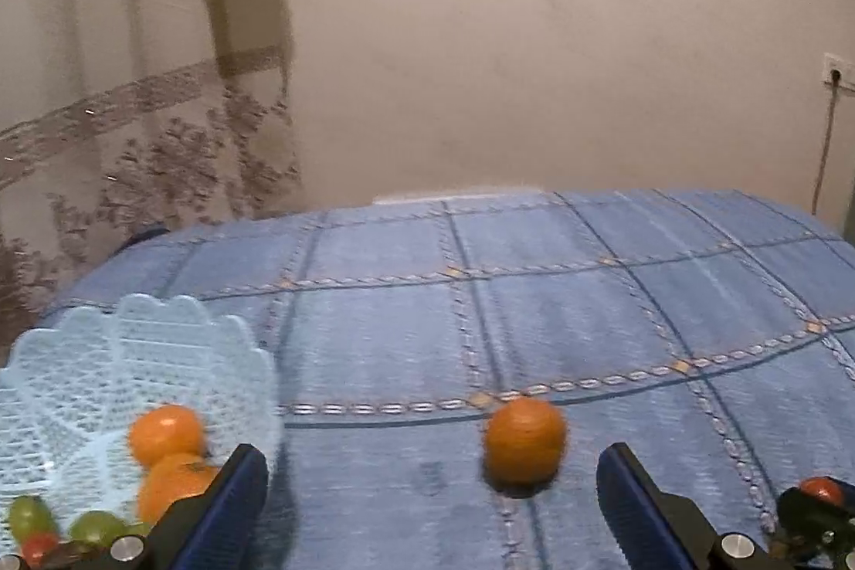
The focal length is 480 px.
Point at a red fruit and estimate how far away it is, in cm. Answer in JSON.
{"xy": [821, 488], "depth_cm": 14.5}
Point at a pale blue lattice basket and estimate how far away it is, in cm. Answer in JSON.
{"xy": [40, 425], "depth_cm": 21.2}
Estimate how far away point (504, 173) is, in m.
1.096
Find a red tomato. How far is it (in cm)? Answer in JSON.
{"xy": [45, 541], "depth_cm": 15.2}
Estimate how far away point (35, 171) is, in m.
0.314
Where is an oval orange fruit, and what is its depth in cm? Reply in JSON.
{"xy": [525, 436], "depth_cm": 19.6}
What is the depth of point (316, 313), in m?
0.319
